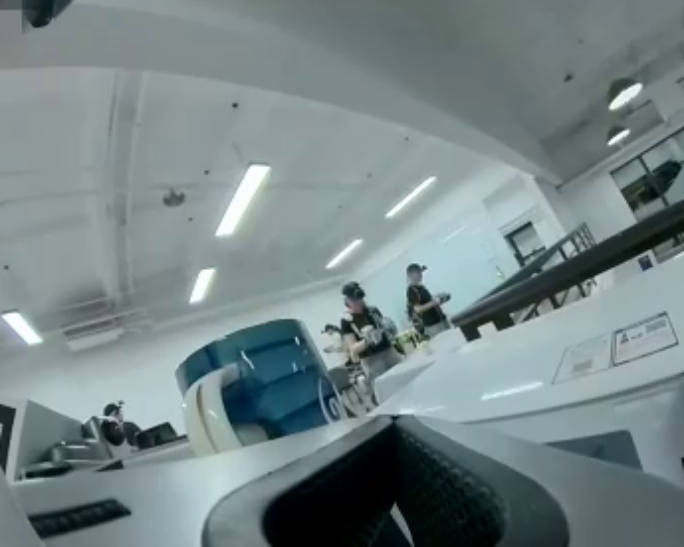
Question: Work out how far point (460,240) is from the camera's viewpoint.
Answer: About 488.5 cm.

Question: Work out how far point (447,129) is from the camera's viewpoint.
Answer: About 195.1 cm.

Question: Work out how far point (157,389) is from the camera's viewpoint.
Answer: About 462.2 cm.

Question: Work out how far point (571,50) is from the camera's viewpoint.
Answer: About 247.7 cm.

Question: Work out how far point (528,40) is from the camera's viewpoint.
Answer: About 235.1 cm.

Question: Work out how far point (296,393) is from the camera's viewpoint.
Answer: About 14.2 cm.

